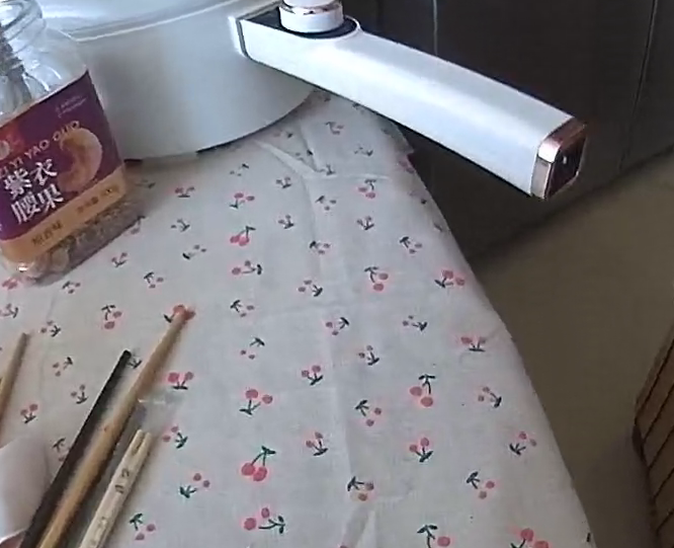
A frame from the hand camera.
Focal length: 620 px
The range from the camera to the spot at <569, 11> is 22.8 in.
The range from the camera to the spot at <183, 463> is 10.6 in.
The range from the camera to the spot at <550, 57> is 23.6 in.
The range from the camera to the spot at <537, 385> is 26.0 in.
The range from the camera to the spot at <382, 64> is 12.2 in.
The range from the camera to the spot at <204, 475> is 10.4 in.
